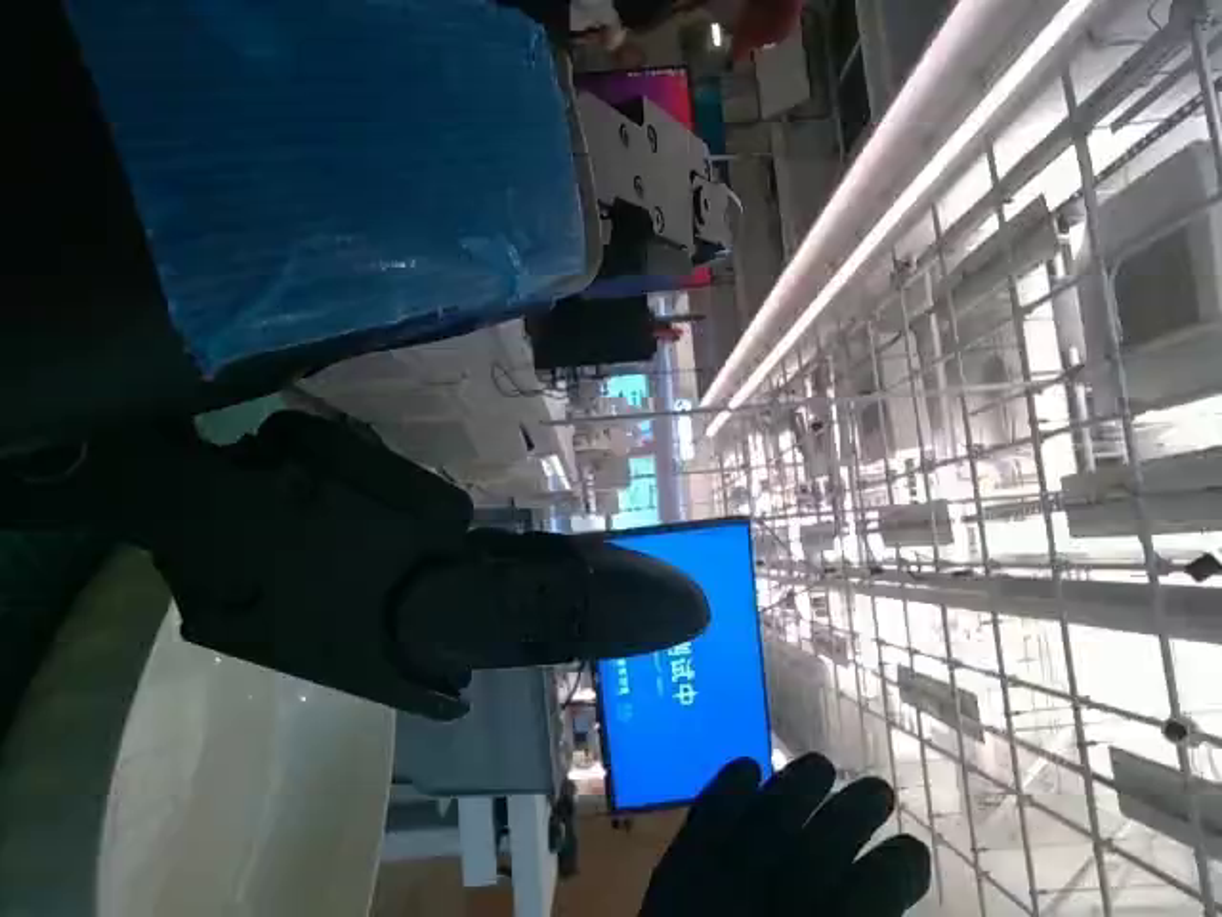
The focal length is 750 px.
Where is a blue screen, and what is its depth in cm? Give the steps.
Position in the image: (678, 669)
Opposite edges: (596, 672), (762, 659)
Apparent size = √((762 − 596)² + (672 − 659)²) = 167 px
Actual size ≈ 31.5 cm
Distance from the camera = focal length × actual size / apparent size = 750 × 31.5 / 167 = 141.5 cm
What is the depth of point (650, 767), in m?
1.397
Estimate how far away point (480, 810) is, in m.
1.159
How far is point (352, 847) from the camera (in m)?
0.389
